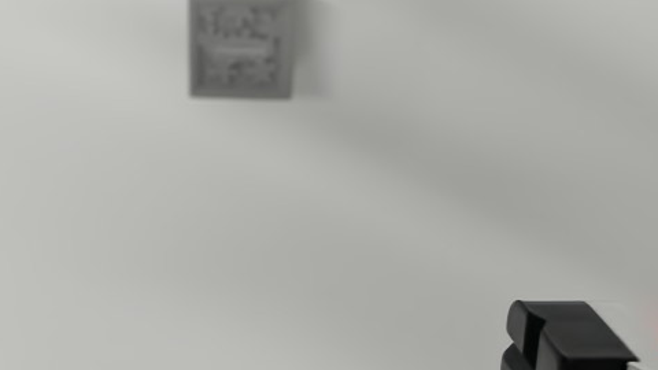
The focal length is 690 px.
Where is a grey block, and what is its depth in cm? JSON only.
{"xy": [240, 23], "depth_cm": 35.6}
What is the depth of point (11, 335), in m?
0.467
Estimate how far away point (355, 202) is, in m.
0.438
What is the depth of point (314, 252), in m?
0.448
